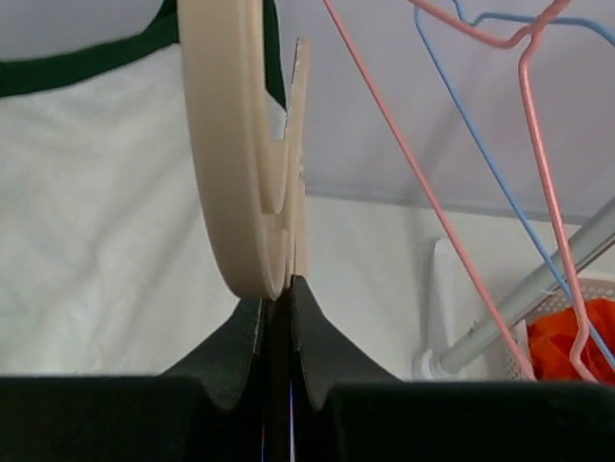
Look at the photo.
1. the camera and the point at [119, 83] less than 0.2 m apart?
no
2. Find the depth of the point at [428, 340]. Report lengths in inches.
approximately 25.2 in
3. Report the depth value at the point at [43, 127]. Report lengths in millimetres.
approximately 312 mm
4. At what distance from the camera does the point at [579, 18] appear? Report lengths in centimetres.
approximately 51.5 cm
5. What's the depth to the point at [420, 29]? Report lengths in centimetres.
approximately 52.4 cm
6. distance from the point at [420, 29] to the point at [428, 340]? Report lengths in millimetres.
approximately 362 mm
